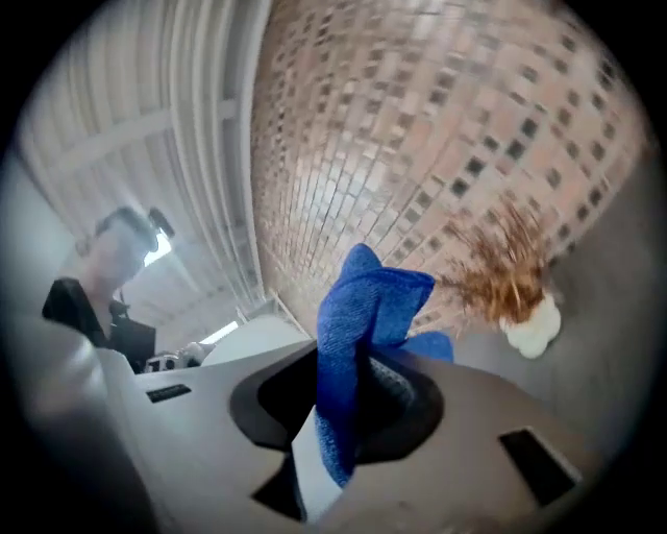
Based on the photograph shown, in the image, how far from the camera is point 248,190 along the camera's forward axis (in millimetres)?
1341

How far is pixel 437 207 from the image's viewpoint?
432mm

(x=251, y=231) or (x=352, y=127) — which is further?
(x=251, y=231)

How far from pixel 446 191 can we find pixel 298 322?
7.913ft

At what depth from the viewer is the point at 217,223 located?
149.8cm

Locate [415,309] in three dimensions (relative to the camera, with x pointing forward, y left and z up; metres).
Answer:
(0.104, -0.059, -0.033)

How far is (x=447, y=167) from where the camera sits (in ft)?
1.157

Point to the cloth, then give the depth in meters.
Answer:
[365, 304], 0.100 meters

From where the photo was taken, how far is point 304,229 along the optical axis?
3.283ft

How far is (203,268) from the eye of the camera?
2181mm

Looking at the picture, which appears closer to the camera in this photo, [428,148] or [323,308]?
[323,308]

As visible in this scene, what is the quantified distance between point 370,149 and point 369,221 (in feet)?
0.920

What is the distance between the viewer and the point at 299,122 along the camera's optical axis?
0.594m

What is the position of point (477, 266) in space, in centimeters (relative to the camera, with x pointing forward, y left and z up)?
(41.2, -47.5, -1.0)

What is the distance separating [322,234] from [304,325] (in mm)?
1774

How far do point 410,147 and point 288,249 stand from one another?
1.160 m

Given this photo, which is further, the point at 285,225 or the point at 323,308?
the point at 285,225

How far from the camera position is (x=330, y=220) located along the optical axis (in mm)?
796
